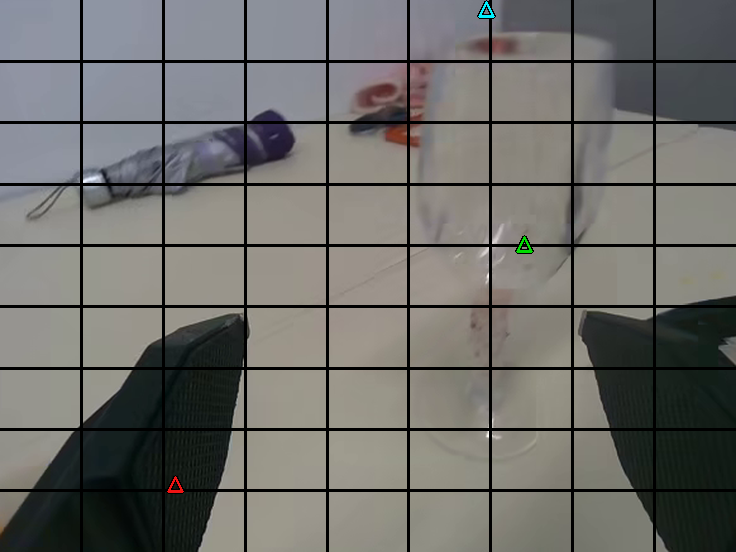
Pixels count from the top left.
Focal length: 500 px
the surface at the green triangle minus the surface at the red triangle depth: 11cm
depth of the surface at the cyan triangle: 91cm
